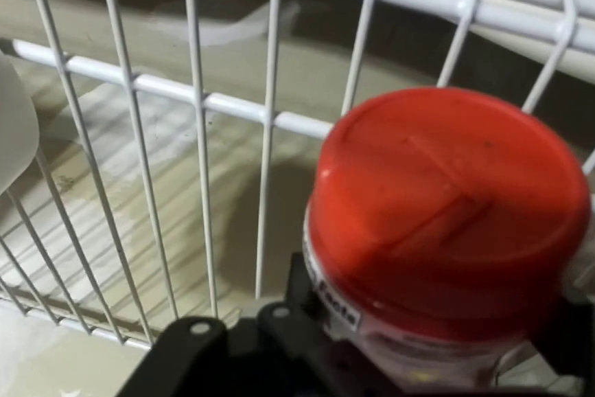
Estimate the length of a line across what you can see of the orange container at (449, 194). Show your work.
Actual size ≈ 6.1 cm
Edges: (313, 185), (561, 290)
Size in the image = √((561 - 313)² + (290 - 185)²) = 269 px
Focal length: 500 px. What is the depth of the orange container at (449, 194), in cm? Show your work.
Depth = focal length × actual size / size in the image = 500 × 6.1 / 269 = 11.3 cm
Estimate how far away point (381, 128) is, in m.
0.126
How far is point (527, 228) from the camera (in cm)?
11.0
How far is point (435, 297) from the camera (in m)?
0.107
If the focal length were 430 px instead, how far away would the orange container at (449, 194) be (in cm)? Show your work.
Depth = focal length × actual size / size in the image = 430 × 6.1 / 269 = 9.8 cm
